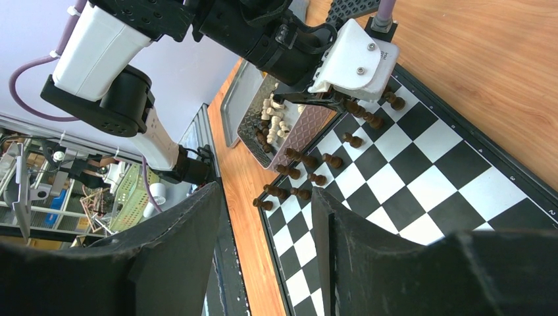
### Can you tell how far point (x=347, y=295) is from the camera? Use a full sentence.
In this image, the depth of point (x=347, y=295) is roughly 2.8 in.

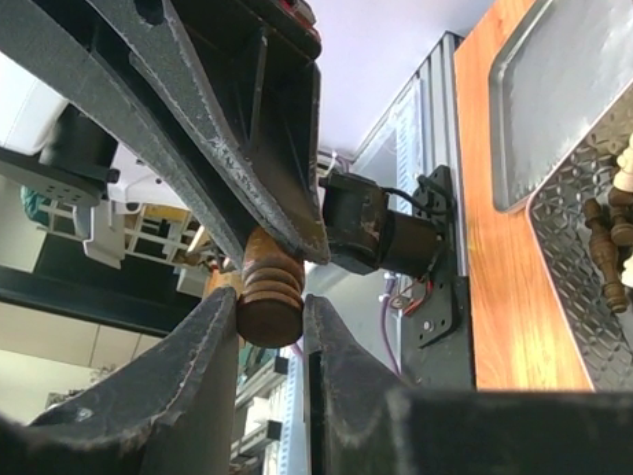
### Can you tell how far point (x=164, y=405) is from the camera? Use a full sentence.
In this image, the depth of point (x=164, y=405) is roughly 3.1 in.

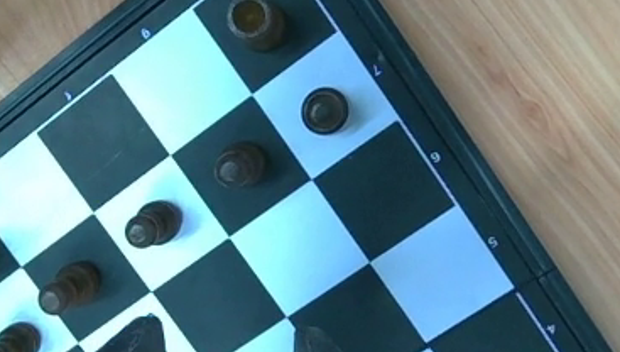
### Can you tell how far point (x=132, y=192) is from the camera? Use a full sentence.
In this image, the depth of point (x=132, y=192) is roughly 10.1 in.

